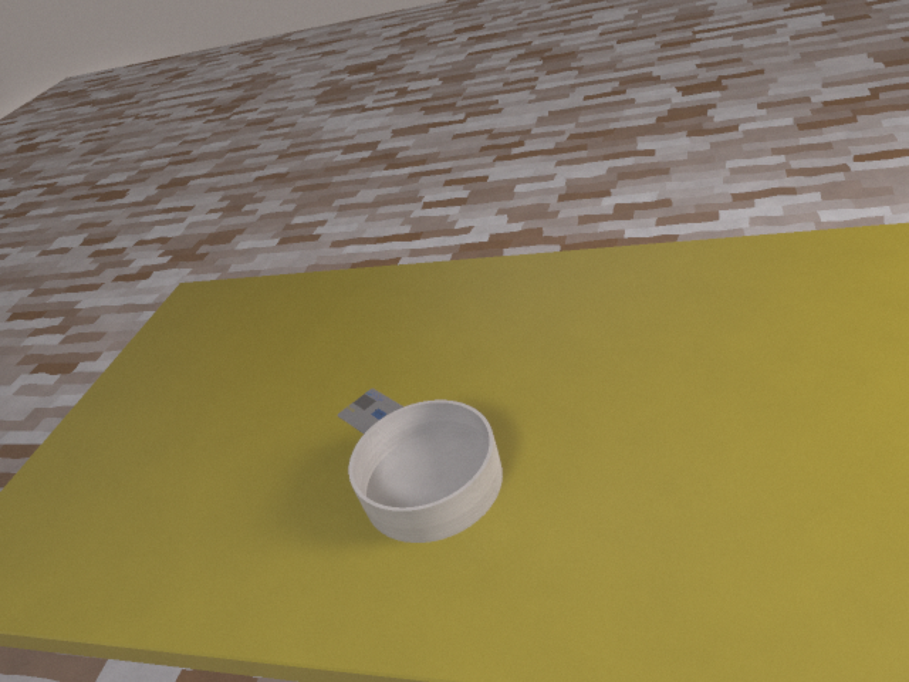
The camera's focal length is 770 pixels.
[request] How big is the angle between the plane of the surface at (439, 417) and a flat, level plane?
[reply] 89°
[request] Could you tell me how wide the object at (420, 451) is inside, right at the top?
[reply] 13.5 centimeters
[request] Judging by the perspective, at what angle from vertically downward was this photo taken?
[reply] 54°
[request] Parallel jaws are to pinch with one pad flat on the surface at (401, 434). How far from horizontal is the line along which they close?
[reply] 2°
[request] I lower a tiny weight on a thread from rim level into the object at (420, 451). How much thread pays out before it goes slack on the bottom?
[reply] 4.0 centimeters
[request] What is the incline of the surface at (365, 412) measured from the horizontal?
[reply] 0°
